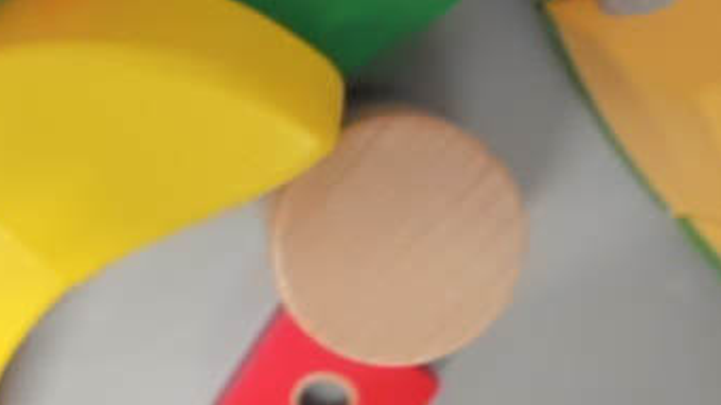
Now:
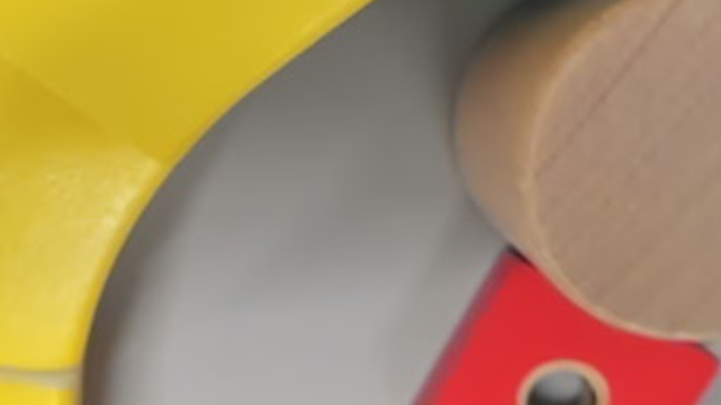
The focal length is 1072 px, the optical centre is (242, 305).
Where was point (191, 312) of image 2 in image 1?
[51, 317]
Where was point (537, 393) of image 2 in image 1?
[308, 395]
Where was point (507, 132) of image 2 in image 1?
[271, 209]
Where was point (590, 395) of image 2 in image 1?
[345, 398]
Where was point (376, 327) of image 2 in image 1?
[192, 339]
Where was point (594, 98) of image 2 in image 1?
[321, 195]
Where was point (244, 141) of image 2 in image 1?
hidden
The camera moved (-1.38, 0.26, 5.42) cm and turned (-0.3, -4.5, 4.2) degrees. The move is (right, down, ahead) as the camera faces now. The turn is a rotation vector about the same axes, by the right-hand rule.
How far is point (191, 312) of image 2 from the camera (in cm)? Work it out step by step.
Match in image 1: (51, 317)
Lens distortion: small
Without the rotation = (51, 317) rotated by (0.3, 4.5, -4.2) degrees = (138, 322)
Parallax in x = 138 - 191 = -53 px
Pixels from centre = 138 - 242 = -104 px
Depth = (focal length * move right - pixels from centre * move ahead) / parallax = (1072 * (-1.38) - (-104) * 5.42) / (-53) = (-1479.36 - (-563.68)) / (-53) = -915.68 / (-53) = 17.3 cm
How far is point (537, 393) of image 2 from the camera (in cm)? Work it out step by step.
Match in image 1: (308, 395)
Lens distortion: small
Without the rotation = (308, 395) rotated by (0.3, 4.5, -4.2) degrees = (399, 382)
Parallax in x = 399 - 537 = -138 px
Pixels from centre = 399 - 242 = 157 px
Depth = (focal length * move right - pixels from centre * move ahead) / parallax = (1072 * (-1.38) - 157 * 5.42) / (-138) = (-1479.36 - 850.94) / (-138) = -2330.3 / (-138) = 16.9 cm
